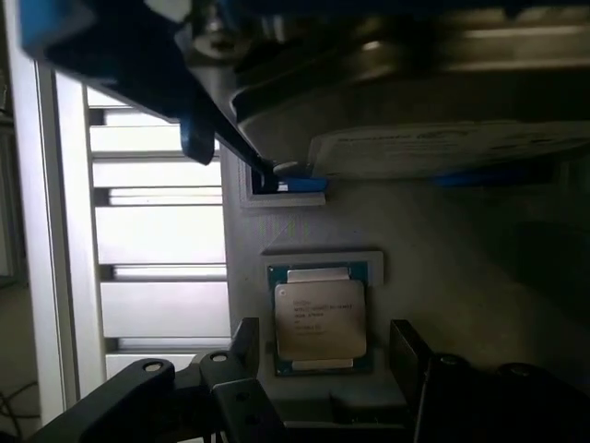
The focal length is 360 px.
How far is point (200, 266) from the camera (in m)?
0.187
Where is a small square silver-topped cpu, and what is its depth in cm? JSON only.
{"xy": [320, 318], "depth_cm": 16.8}
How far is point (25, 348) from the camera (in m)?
1.054
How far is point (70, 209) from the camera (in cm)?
18.7
